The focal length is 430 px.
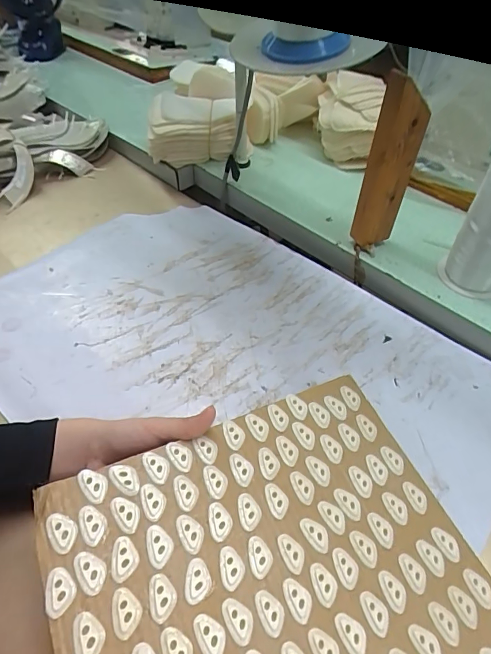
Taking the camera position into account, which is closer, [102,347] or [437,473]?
[437,473]

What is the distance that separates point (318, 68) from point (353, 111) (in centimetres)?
32.0

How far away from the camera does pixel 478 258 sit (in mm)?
480

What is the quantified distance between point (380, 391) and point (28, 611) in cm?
35.6

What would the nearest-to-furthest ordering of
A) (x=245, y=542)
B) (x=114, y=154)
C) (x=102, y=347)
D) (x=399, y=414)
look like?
(x=245, y=542)
(x=399, y=414)
(x=102, y=347)
(x=114, y=154)

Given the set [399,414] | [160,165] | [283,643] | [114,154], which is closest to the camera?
[283,643]

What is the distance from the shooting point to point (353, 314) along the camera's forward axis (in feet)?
1.674

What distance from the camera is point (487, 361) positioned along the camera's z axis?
470mm

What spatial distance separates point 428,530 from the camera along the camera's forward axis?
33.5cm

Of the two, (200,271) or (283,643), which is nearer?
(283,643)

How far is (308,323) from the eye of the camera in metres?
0.502

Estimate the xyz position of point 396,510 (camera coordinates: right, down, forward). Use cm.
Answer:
(12.0, 14.5, 34.0)

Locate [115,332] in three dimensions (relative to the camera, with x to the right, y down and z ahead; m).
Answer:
(-0.146, 0.006, 0.485)

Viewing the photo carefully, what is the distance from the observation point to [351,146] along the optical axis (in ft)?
2.098

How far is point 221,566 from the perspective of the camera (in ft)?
0.941

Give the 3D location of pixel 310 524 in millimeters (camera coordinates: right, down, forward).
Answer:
(48, 146, 316)

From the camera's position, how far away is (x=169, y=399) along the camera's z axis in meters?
0.434

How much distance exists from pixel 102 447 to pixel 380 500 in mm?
226

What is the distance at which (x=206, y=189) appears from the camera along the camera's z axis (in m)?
0.670

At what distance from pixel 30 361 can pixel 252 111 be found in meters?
0.436

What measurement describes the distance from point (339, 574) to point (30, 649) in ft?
0.726

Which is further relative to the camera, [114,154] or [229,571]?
[114,154]
